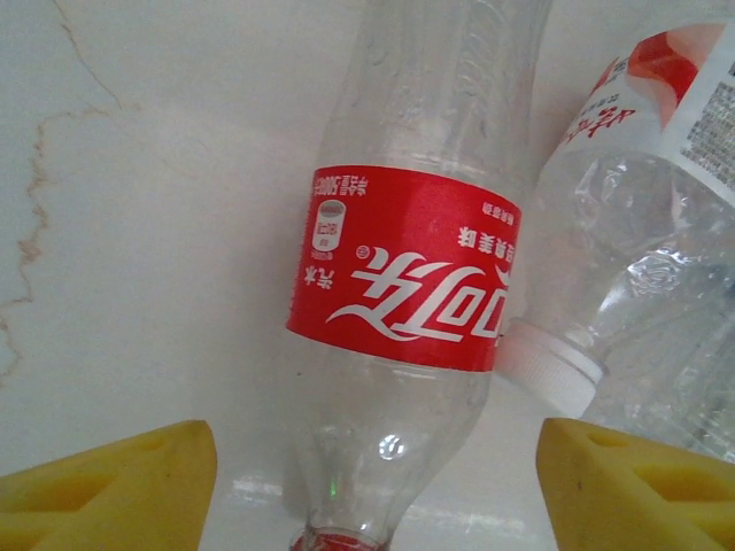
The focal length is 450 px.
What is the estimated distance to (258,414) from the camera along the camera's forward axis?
15.5cm

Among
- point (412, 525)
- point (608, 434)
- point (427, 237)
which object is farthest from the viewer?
point (412, 525)

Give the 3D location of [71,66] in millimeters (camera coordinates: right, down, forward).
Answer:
(-95, -67, 144)

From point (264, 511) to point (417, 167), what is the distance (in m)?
0.127

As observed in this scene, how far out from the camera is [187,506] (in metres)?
0.082

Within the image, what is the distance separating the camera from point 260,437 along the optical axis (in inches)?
6.12

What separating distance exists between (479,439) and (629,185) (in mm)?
103

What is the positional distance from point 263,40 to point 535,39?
0.346 ft

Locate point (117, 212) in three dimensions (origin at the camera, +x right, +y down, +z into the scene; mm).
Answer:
(-82, -20, 147)

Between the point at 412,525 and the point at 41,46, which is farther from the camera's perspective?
the point at 412,525

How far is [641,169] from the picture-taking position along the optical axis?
127mm

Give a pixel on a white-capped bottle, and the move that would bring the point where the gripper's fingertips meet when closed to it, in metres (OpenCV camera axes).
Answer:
(643, 230), offset (0.078, -0.048, 0.035)

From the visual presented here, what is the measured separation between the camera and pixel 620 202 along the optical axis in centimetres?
13.2

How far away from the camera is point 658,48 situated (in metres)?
0.138

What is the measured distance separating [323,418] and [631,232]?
102 mm

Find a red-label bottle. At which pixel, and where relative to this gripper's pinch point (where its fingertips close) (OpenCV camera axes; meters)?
(402, 276), offset (0.007, -0.035, 0.013)

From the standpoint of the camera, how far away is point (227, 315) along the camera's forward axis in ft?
0.504

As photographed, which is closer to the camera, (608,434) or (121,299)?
(608,434)

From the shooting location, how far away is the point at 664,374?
0.187 metres
